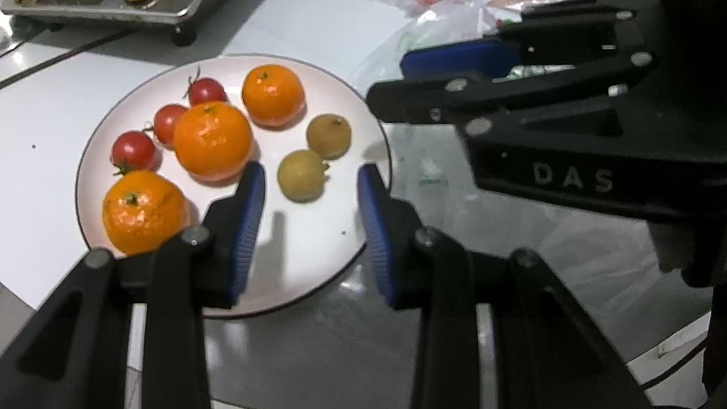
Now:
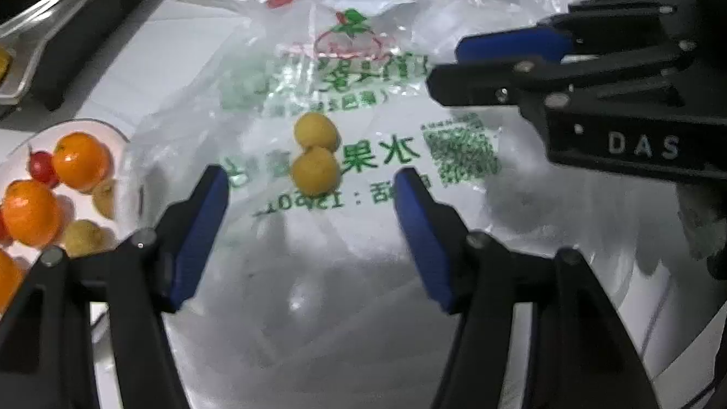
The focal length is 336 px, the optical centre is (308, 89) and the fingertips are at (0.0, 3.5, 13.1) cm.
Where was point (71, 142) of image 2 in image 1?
[277, 72]
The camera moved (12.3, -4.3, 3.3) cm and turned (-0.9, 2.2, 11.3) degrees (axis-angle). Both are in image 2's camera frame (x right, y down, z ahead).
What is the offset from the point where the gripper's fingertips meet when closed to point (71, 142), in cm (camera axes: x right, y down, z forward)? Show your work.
In image 1: (277, 72)
Lens distortion: too large to triangulate
Estimated depth ≈ 17.5 cm
Right of the camera ≈ -15.3 cm
Down from the camera ≈ 3.4 cm
Offset = (right, down, depth) − fingertips = (-15.3, 3.4, 17.5) − (0.0, 3.5, 13.1) = (-15.3, -0.1, 4.4) cm
Would closing now pinch that exact spot? no
